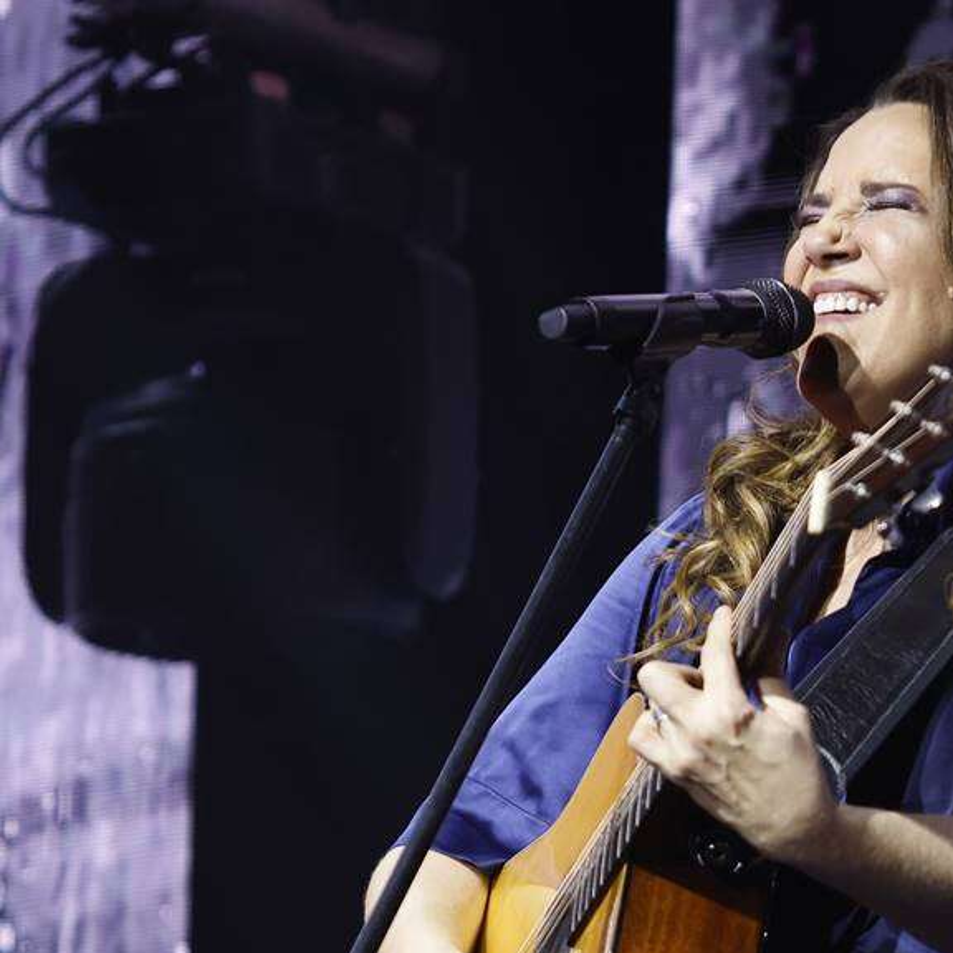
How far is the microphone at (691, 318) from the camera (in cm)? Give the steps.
Edges: (537, 321), (813, 321)
True span across the view ≈ 19.8 cm
Span in pixels = 813 − 537 = 276 px
Focal length ≈ 11630 px
Distance = focal length × true span / span in pixels = 11630 × 19.8 / 276 = 834.3 cm
